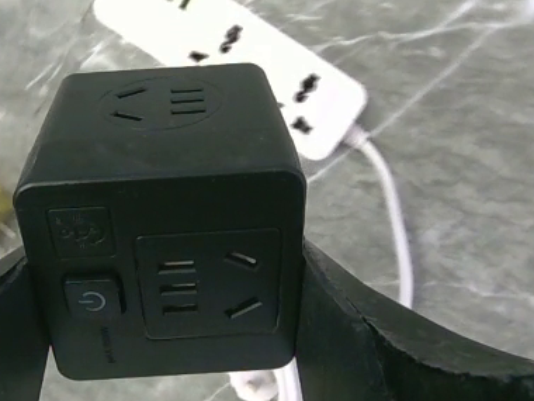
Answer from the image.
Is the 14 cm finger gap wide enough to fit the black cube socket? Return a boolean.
True
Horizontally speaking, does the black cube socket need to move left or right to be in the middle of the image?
right
